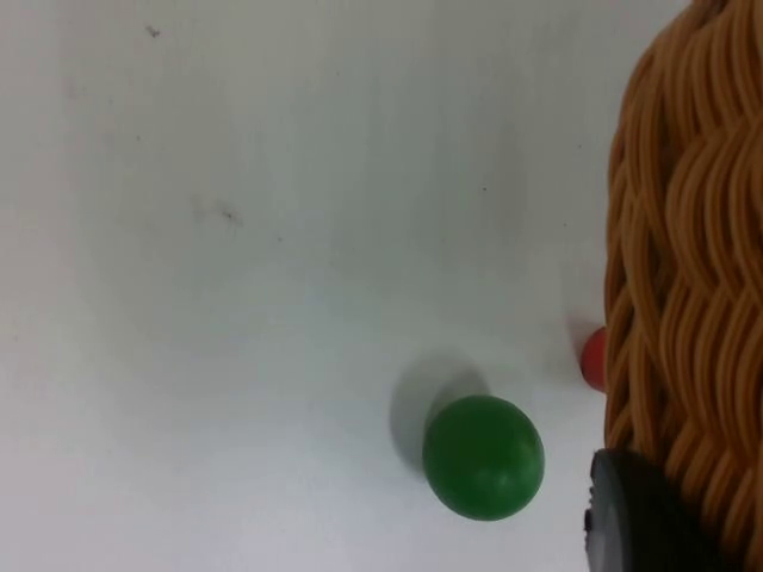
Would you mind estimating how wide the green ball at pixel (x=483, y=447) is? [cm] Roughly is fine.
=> That'd be about 4 cm.
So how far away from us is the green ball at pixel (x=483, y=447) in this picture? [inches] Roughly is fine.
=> Somewhere near 10 in.
